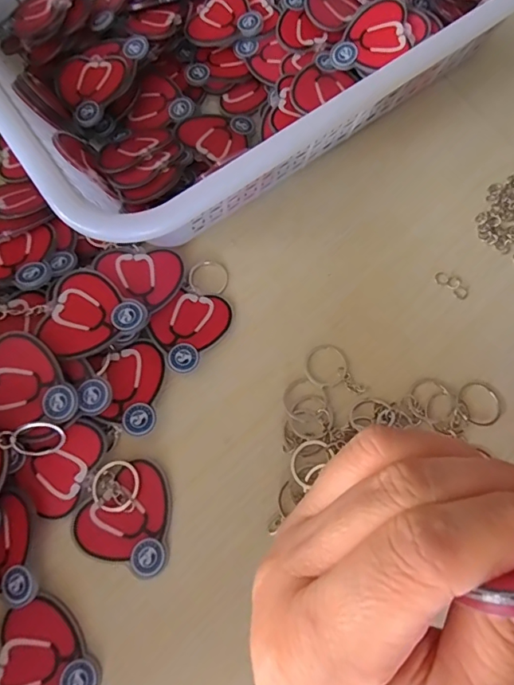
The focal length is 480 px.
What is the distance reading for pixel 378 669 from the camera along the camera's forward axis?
103 millimetres

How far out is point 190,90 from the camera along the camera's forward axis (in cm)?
33.0

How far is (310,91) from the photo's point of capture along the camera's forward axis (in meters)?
0.295

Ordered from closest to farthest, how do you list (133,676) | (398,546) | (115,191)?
1. (398,546)
2. (133,676)
3. (115,191)

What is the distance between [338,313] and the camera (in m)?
0.290

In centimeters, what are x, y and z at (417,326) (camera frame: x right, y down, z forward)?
(9.8, -1.1, 28.4)

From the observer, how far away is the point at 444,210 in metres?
0.301

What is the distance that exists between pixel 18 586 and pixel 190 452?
0.327ft

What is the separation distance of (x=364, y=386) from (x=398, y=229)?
0.105 meters

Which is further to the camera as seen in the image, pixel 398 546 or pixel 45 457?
pixel 45 457

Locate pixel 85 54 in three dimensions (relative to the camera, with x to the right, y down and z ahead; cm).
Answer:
(-11.7, -19.9, 31.1)

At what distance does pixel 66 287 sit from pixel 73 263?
0.70 inches

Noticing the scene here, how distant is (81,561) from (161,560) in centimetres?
4.0

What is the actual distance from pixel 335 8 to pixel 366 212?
0.488ft

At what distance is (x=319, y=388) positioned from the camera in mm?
278

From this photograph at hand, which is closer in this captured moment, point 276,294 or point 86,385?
point 86,385

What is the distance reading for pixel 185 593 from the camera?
0.260 metres

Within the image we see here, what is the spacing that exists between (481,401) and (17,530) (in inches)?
10.00

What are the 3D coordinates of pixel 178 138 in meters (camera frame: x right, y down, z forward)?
(-0.051, -0.138, 0.308)

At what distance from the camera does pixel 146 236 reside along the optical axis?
23.2 cm

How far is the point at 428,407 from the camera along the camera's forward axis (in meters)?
0.270

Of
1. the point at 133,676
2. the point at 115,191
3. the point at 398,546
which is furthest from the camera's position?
the point at 115,191
